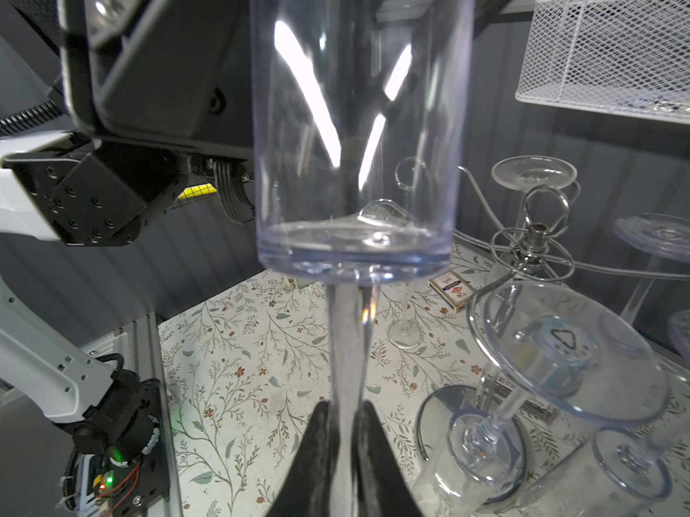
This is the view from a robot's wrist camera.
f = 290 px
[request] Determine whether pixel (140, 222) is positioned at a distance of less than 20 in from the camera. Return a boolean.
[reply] true
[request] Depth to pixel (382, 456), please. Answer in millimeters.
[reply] 66 mm
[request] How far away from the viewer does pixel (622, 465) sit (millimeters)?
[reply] 203 mm
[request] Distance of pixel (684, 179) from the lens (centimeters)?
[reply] 39.3 cm
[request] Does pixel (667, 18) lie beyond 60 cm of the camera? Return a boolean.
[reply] false
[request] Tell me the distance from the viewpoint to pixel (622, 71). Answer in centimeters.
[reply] 31.1 cm
